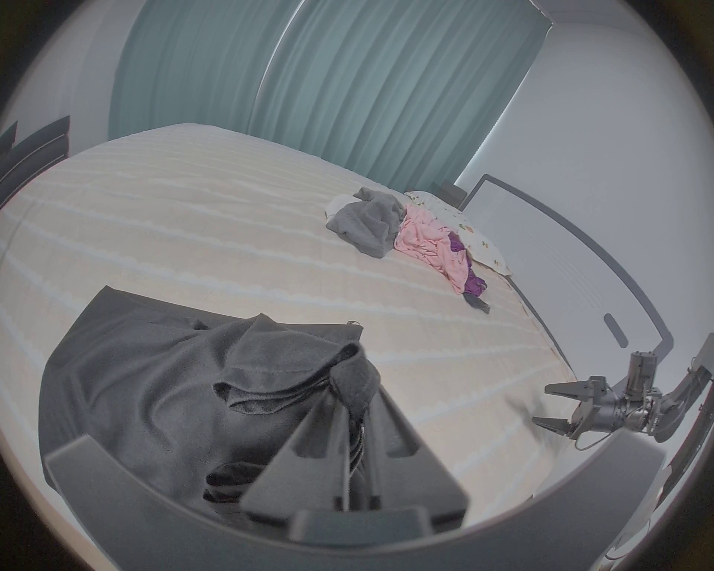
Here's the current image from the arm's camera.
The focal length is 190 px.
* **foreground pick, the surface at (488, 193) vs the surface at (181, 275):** the surface at (181, 275)
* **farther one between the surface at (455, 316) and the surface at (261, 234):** the surface at (455, 316)
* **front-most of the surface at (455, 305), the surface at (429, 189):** the surface at (455, 305)
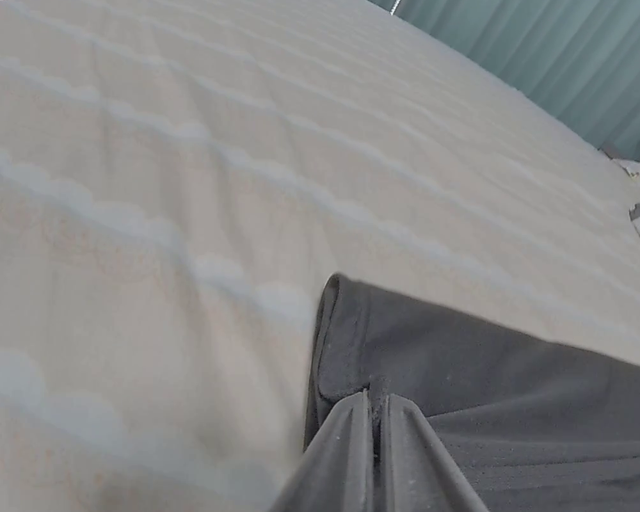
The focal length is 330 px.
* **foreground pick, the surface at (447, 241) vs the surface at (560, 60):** the surface at (447, 241)
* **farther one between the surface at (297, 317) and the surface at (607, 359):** the surface at (607, 359)
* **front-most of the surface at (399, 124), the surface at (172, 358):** the surface at (172, 358)
